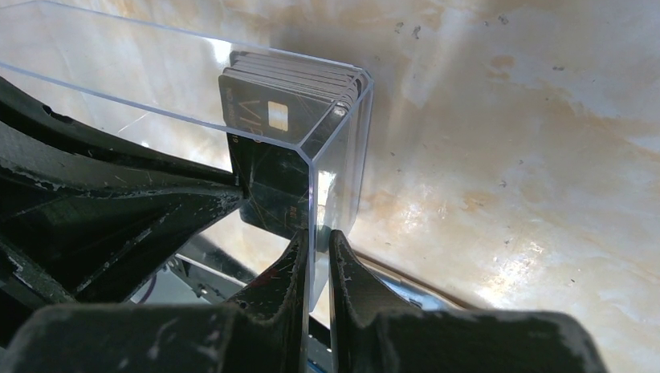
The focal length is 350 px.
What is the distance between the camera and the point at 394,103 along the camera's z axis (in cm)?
14.3

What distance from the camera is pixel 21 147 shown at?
0.087 m

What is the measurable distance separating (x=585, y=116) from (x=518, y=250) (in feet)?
0.215

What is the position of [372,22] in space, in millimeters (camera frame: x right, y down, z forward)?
(16, -61, 129)

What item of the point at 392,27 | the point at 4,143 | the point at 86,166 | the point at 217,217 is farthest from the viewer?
the point at 217,217

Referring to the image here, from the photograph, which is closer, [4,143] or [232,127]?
[4,143]

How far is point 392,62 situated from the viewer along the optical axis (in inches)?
5.27

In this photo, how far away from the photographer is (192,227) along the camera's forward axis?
0.157 meters

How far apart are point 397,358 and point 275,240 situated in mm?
248

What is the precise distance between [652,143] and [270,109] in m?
0.123

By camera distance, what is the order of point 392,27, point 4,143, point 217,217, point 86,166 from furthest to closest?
point 217,217 > point 392,27 > point 86,166 > point 4,143

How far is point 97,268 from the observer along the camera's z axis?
0.121 m

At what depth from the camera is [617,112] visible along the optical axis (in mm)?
102

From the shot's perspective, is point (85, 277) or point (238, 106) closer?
point (85, 277)

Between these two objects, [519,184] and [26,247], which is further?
[519,184]

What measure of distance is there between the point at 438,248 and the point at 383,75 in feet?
0.300

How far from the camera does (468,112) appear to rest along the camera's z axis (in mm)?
128

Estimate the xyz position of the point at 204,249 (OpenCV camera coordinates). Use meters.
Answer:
(-0.138, 0.070, 0.382)

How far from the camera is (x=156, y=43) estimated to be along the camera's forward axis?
0.695ft

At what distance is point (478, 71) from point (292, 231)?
0.105 meters

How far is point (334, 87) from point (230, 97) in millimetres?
43

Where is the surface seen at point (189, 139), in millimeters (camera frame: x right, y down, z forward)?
(-105, -35, 259)

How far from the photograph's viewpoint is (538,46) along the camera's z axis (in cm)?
10.4
